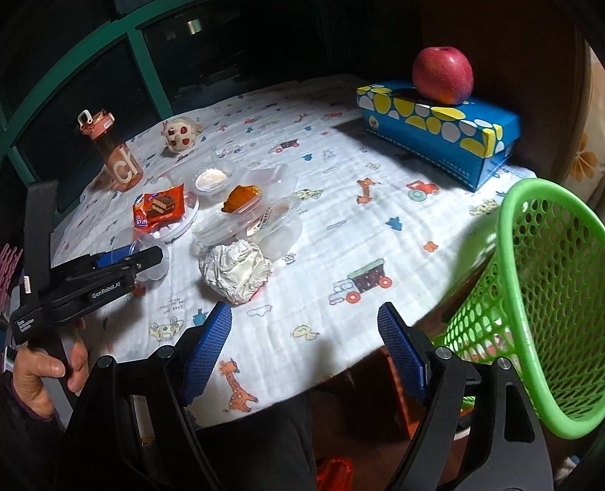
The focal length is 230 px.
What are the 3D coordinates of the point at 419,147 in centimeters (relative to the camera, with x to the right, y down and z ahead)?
(15.9, -13.4, 27.5)

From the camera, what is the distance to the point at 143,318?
8.31 inches

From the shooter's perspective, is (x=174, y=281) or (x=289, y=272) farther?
(x=174, y=281)

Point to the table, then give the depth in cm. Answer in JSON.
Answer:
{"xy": [340, 234], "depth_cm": 23.2}

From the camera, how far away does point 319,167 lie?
0.32 m

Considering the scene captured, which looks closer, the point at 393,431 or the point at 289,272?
the point at 289,272

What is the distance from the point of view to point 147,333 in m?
0.20

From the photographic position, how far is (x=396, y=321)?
0.312 feet

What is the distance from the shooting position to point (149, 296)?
23.0cm

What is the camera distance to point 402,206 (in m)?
0.24

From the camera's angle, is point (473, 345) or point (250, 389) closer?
point (250, 389)

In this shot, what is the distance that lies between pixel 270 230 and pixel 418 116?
0.23 meters

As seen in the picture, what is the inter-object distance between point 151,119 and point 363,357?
0.80 m

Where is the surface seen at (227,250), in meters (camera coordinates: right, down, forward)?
(-0.059, 0.005, 0.173)

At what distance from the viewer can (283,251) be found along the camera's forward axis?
23.5 centimetres

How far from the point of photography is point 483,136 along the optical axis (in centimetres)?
17.0

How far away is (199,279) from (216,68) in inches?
26.47

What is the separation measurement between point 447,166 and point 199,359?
31.9 centimetres
